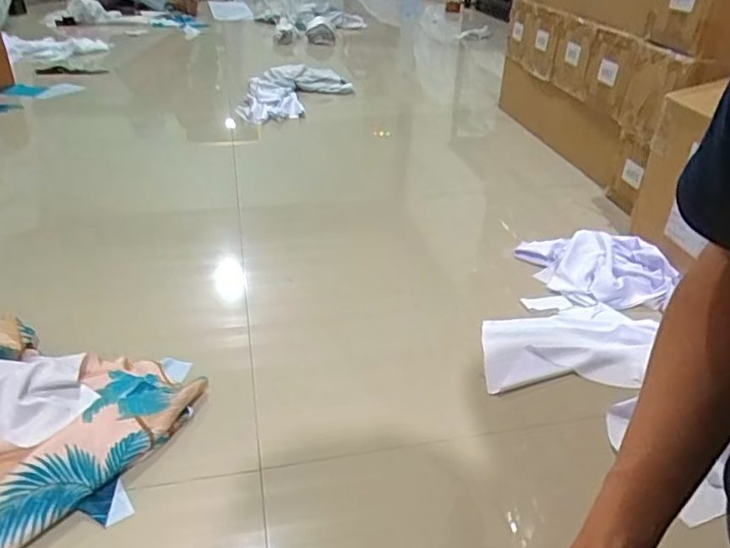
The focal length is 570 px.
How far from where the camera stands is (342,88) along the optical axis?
1662 millimetres

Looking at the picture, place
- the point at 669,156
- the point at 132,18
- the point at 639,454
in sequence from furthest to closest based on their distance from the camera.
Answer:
the point at 132,18 → the point at 669,156 → the point at 639,454

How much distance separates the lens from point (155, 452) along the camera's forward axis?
1.892ft

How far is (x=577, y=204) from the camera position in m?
1.151

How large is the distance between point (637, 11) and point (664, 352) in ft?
2.889

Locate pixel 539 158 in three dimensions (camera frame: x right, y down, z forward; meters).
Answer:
(0.408, -0.270, 1.343)

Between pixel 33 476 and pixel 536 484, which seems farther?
pixel 536 484

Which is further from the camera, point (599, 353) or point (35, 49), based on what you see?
point (35, 49)

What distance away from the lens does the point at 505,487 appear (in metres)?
0.586

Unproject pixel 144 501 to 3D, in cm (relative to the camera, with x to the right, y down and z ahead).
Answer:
(-20.7, 21.2, 53.7)

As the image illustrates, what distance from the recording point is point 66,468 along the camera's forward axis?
20.54 inches

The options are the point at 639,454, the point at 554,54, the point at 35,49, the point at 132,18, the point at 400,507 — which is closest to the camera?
the point at 639,454

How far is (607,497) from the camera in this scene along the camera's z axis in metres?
0.400

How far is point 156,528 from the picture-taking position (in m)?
0.529

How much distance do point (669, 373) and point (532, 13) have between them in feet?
4.065

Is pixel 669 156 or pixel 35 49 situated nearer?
pixel 669 156

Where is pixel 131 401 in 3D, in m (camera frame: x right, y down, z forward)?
(-0.245, 0.133, 0.603)

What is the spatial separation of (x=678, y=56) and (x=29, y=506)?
41.23 inches

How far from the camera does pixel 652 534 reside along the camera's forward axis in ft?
1.302

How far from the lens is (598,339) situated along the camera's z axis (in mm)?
754

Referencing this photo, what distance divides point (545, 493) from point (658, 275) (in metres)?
0.425

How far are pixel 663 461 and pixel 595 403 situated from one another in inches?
10.52

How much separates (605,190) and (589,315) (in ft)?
1.521
